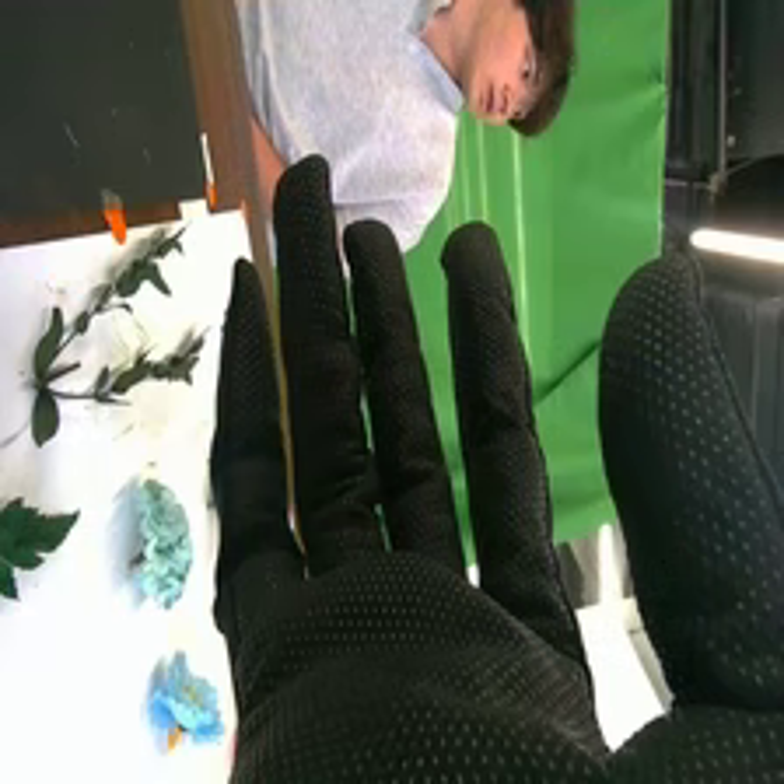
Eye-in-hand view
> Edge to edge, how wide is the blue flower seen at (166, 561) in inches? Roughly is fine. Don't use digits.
one inch
